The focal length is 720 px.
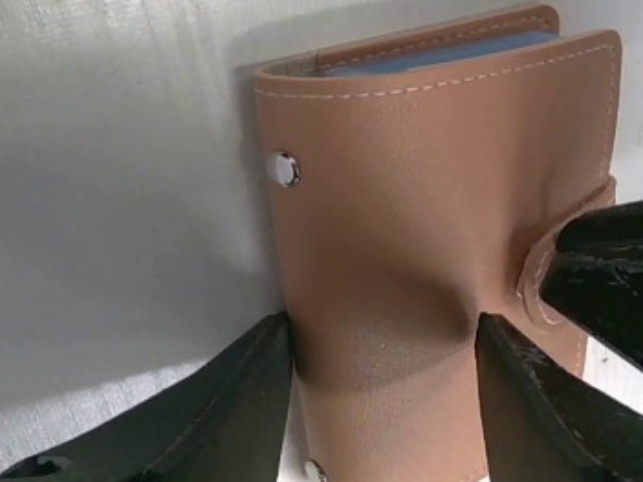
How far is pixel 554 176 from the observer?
14.7cm

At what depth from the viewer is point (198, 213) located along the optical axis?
13.5 cm

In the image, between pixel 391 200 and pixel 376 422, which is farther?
pixel 376 422

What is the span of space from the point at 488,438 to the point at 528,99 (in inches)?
2.54

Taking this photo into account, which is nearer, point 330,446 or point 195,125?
point 195,125

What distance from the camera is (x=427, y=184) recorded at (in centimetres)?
13.1

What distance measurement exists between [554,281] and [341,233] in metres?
0.04

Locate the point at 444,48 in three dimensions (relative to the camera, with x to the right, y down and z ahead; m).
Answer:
(0.025, -0.039, 0.143)

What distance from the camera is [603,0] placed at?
16.1 centimetres

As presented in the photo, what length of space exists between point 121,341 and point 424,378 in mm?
61

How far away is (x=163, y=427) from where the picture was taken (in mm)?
89

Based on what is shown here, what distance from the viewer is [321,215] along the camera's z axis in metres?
0.13

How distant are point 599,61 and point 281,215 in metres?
0.07

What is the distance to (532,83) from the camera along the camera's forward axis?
13.4cm

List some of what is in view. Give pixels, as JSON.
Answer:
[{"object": "light blue credit card", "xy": [438, 54]}]

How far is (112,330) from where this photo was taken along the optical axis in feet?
0.45

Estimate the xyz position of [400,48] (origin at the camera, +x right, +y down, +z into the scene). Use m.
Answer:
(0.015, -0.037, 0.139)
